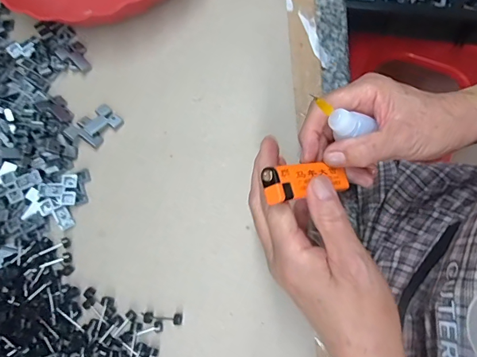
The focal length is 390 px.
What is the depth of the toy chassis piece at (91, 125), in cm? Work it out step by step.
Edges: (73, 141), (110, 107)
True size ≈ 4.7 cm
Size in the image = √((110 − 73)² + (141 − 107)²) = 50 px
Distance = focal length × true size ÷ size in the image = 390 × 4.7 ÷ 50 = 36.7 cm
